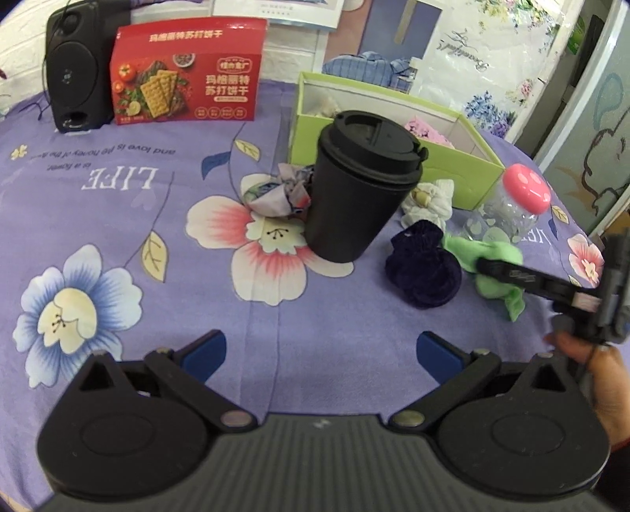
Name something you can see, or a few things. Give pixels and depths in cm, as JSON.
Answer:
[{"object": "flowered purple cloth", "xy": [118, 221], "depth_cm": 23.5}, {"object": "pink cap", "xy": [526, 188], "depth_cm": 24.7}]

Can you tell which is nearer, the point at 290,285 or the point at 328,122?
the point at 290,285

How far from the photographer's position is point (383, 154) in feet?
0.606

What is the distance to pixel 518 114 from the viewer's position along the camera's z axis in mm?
527

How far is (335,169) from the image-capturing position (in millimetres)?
197

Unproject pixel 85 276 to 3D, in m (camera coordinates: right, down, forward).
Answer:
(-0.207, 0.013, 0.191)

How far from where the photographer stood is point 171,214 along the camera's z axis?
0.258m

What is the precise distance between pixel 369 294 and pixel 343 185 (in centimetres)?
10.4

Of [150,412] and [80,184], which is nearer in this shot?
[150,412]

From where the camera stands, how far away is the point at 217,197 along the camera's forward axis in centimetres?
28.7

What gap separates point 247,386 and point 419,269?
6.67 inches

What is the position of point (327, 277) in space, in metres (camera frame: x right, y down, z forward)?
(0.003, 0.014, 0.259)

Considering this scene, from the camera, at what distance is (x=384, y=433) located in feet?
0.178

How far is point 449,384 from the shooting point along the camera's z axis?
74 millimetres

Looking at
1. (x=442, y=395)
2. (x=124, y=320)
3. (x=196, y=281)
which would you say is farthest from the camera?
(x=196, y=281)

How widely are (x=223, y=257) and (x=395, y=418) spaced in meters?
0.213

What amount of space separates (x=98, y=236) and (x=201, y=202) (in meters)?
0.114

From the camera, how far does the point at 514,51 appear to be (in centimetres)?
39.9
